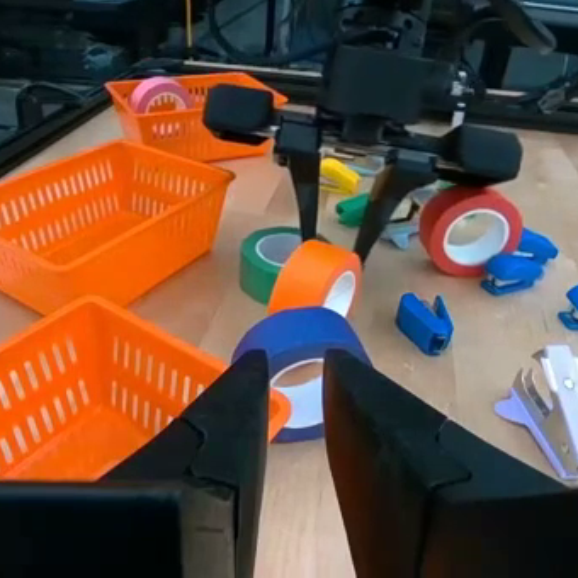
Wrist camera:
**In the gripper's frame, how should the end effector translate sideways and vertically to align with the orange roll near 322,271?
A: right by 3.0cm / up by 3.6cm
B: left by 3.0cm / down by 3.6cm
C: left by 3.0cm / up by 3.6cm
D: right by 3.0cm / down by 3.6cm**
D

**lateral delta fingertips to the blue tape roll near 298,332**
right by 1.3cm

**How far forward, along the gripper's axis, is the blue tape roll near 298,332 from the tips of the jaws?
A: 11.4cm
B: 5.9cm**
A

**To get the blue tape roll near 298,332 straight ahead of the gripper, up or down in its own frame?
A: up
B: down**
B

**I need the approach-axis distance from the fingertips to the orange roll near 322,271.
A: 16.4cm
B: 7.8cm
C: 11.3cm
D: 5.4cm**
A

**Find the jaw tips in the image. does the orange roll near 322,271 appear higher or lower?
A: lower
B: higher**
B

